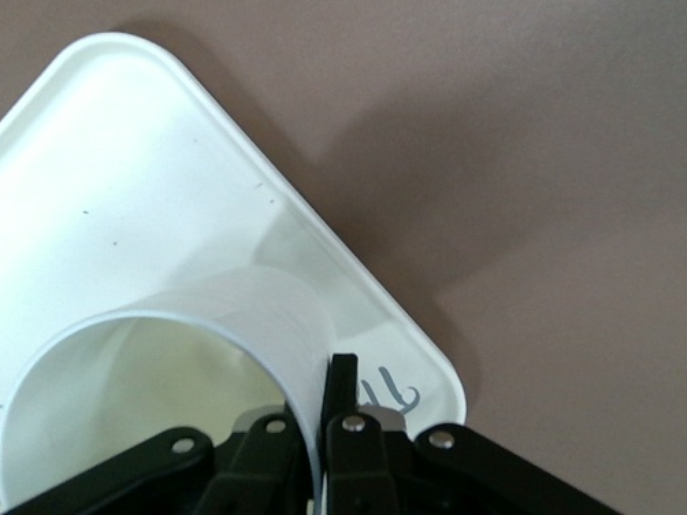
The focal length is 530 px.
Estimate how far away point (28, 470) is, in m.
0.127
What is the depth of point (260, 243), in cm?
21.8
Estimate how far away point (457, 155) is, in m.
0.203
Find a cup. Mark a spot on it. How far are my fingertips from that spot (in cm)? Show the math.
Where the fingertips would meet: pixel (326, 381), depth ~ 16.4 cm
Cup: pixel (199, 356), depth ~ 19.4 cm
Ahead = object depth - fingertip depth = 19.4 - 16.4 = 3.0 cm
Right of the fingertips ~ -4.9 cm
Down from the fingertips ~ 0.2 cm
Total distance = sqrt(ahead**2 + right**2 + down**2) = sqrt(3.0**2 + (-4.9)**2 + 0.2**2) = 5.7 cm
